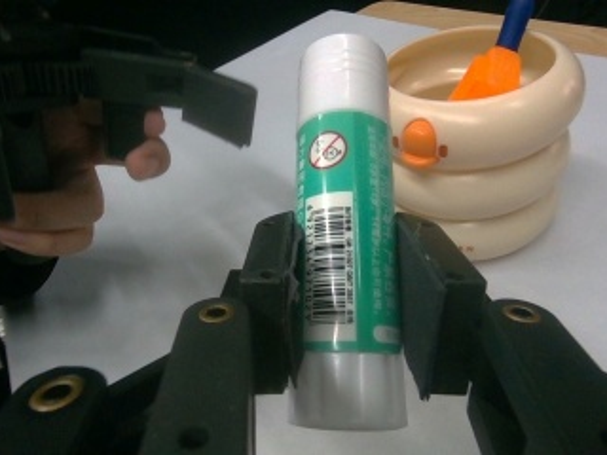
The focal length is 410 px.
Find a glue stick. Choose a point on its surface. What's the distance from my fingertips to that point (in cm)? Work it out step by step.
Where the fingertips would meet: at (335, 251), depth ≈ 11.2 cm
Glue stick: at (346, 395), depth ≈ 7.3 cm
Ahead = object depth − fingertip depth = 7.3 − 11.2 = -3.9 cm
Right of the fingertips ≈ -0.1 cm
Down from the fingertips ≈ 2.3 cm
Distance = √(ahead² + right² + down²) = √((-3.9)² + (-0.1)² + 2.3²) = 4.5 cm
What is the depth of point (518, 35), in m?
0.20
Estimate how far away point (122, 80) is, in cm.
17.2
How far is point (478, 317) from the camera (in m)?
0.07
